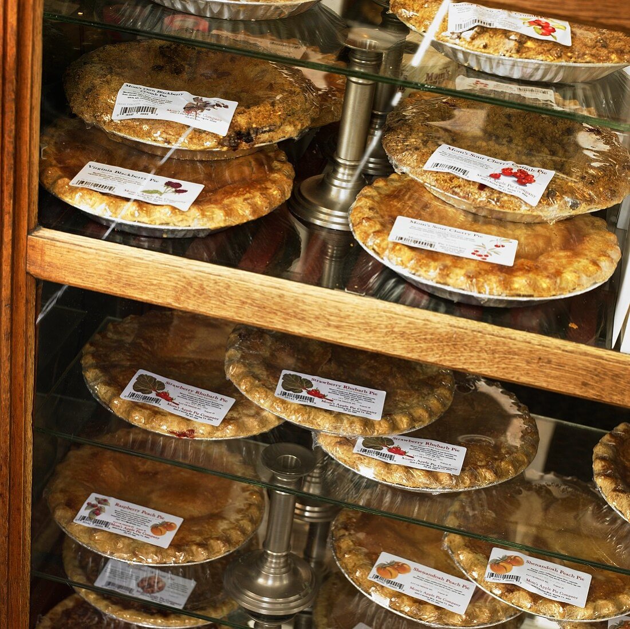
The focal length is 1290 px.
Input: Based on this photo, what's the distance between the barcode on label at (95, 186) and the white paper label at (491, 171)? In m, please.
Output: approx. 0.356 m
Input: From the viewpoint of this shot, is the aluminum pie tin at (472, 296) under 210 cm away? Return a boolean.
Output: true
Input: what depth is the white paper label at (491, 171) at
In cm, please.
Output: approx. 115.8 cm
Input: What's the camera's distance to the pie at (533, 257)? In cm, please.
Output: approx. 113.3 cm
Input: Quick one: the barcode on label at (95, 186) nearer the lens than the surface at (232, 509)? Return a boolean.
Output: true
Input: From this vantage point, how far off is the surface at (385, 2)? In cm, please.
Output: approx. 116.6 cm
